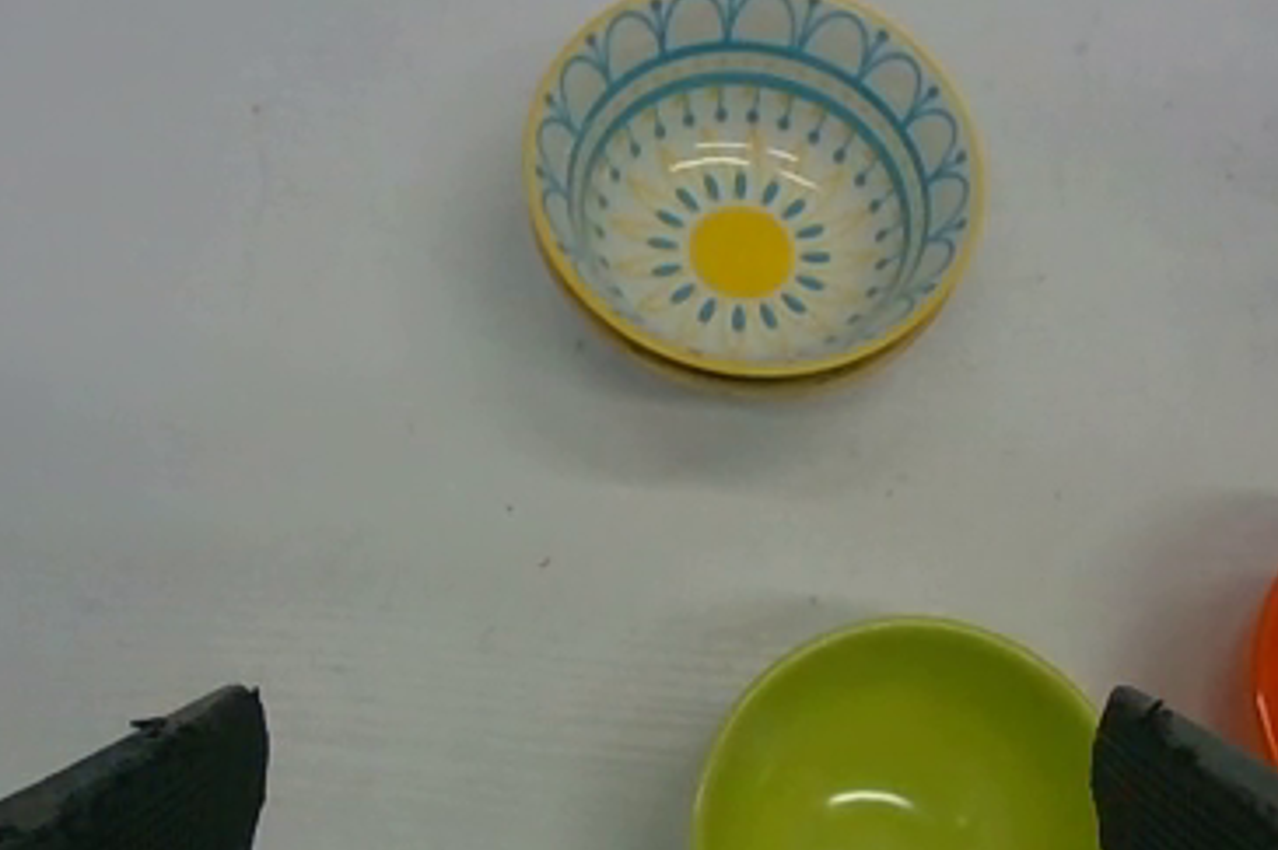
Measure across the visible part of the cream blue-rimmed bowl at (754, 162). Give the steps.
Actual size ≈ 12.1 cm
Opposite edges: (526, 176), (982, 176)
Size in pixels = 982 − 526 = 456 px
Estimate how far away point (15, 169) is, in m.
0.398
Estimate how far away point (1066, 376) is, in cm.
42.6
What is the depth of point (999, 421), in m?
0.418
